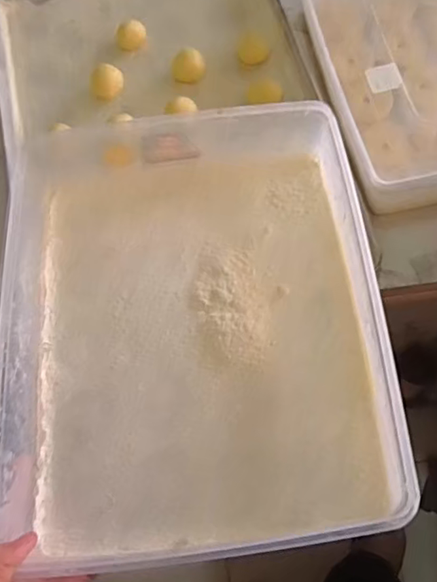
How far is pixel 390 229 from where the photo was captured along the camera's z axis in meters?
0.59

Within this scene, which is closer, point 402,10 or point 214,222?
point 214,222

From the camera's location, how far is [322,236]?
18.86 inches

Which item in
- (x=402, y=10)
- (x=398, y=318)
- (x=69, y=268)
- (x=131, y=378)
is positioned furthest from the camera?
(x=398, y=318)

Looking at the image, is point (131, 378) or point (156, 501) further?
point (131, 378)

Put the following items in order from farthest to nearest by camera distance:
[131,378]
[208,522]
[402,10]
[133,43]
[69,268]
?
1. [133,43]
2. [402,10]
3. [69,268]
4. [131,378]
5. [208,522]

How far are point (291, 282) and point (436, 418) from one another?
91.3cm

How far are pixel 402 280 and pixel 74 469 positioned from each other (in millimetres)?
381

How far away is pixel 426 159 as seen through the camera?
61.1 cm

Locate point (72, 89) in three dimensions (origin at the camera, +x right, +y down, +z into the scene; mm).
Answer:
(-201, -274, 752)

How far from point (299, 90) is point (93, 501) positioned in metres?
0.54

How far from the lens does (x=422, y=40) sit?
2.132 ft

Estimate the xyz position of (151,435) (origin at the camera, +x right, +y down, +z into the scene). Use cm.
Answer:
(-5.3, 11.6, 40.6)

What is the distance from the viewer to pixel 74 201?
20.24 inches

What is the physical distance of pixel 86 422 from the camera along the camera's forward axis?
422 millimetres

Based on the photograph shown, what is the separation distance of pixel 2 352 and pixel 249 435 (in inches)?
7.74

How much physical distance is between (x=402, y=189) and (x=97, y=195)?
12.06 inches

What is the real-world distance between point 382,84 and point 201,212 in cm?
26.5

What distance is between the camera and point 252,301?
0.44 m

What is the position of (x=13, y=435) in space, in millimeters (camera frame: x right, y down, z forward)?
(-150, 107, 378)

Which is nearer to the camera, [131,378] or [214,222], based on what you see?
[131,378]

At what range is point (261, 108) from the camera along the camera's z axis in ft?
1.55

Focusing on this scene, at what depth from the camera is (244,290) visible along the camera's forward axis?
0.45 m
